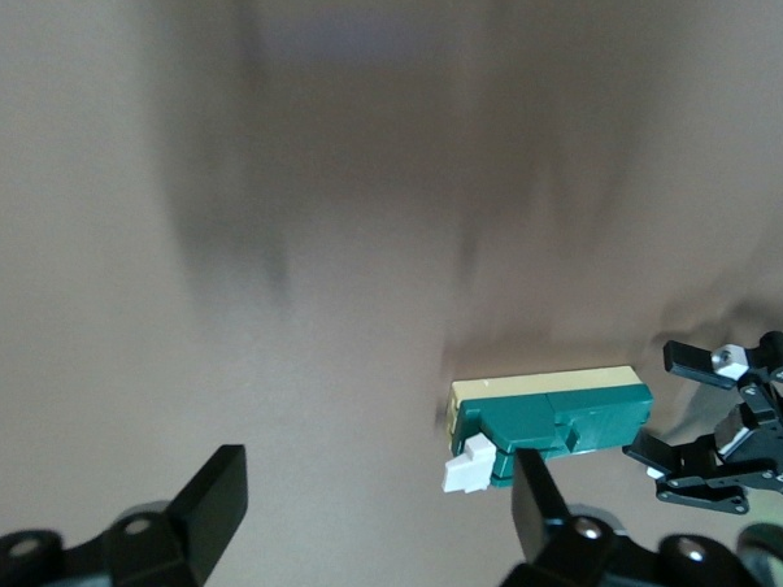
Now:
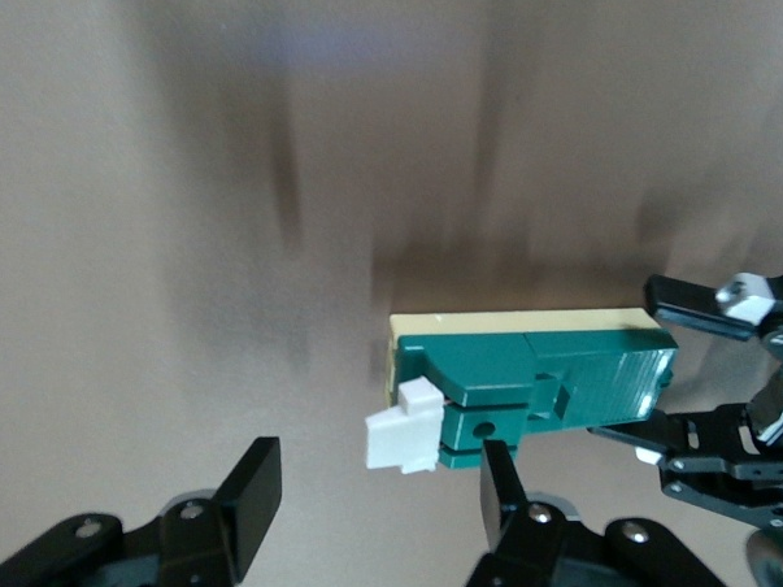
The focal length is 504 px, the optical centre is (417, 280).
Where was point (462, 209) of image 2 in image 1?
[506, 315]
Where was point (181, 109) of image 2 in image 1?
[324, 274]
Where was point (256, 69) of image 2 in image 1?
[375, 248]
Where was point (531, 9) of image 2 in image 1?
[559, 197]
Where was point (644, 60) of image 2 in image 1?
[635, 218]
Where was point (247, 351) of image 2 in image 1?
[352, 410]
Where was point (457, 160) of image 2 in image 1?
[504, 287]
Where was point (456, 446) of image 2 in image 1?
[501, 474]
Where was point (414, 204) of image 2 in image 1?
[473, 315]
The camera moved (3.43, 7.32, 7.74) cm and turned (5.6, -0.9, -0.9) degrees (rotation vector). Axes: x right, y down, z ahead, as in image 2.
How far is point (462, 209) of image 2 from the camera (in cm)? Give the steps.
In image 1: (506, 315)
Lens distortion: small
Without the rotation = (506, 315) rotated by (-5.6, 0.9, 0.9) degrees = (514, 367)
Shift in y = 367 - 209 = 158 px
Pixels from centre = 367 - 280 = 87 px
Depth = (focal length * move down - pixels from centre * move ahead) / shift = (504 * 7.32 - 87 * 7.74) / 158 = (3689.28 - 673.38) / 158 = 3015.9 / 158 = 19.1 cm
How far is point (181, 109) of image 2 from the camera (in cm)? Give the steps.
In image 1: (324, 274)
Lens distortion: small
Without the rotation = (324, 274) rotated by (-5.6, 0.9, 0.9) degrees = (332, 322)
Shift in y = 322 - 109 = 213 px
Pixels from centre = 322 - 280 = 42 px
Depth = (focal length * move down - pixels from centre * move ahead) / shift = (504 * 7.32 - 42 * 7.74) / 213 = (3689.28 - 325.08) / 213 = 3364.2 / 213 = 15.8 cm
